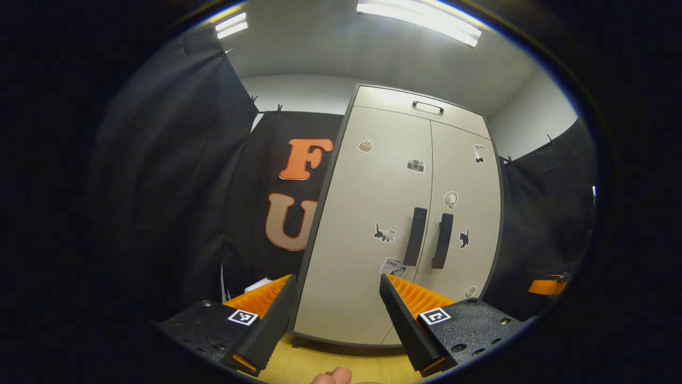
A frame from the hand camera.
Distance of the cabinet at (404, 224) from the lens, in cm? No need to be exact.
35 cm.
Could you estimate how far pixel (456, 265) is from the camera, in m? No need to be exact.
0.30 m.
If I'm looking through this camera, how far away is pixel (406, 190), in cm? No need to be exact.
38 cm.
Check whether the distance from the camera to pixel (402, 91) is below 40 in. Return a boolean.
True
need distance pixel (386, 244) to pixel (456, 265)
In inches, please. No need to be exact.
8 in.
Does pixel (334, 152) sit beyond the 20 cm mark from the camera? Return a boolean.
True
